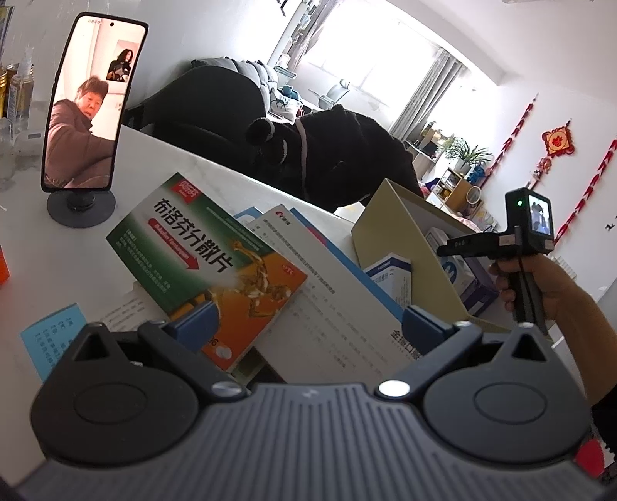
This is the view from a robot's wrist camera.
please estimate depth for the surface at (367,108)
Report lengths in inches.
165.9 in
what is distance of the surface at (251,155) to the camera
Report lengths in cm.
98.5 cm
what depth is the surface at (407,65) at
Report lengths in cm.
378.9 cm
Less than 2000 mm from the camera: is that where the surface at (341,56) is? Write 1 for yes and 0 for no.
0
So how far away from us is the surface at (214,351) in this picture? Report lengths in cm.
15.8 cm
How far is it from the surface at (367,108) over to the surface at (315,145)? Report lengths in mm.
3878 mm
